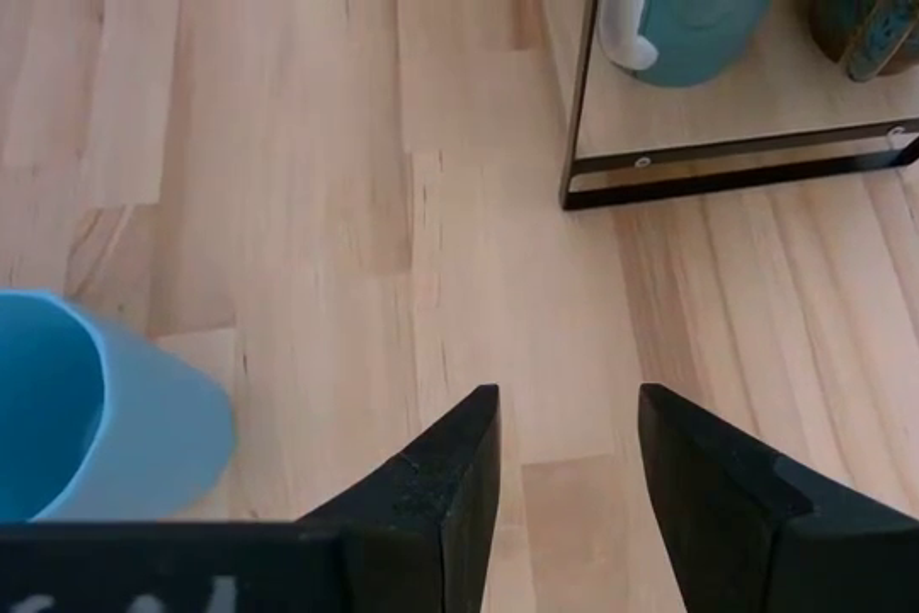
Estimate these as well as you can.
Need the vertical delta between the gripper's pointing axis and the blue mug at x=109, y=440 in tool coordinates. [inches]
1.8 inches down
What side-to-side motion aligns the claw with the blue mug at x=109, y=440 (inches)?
5.7 inches left
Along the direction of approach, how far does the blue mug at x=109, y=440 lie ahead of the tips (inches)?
about 2.2 inches
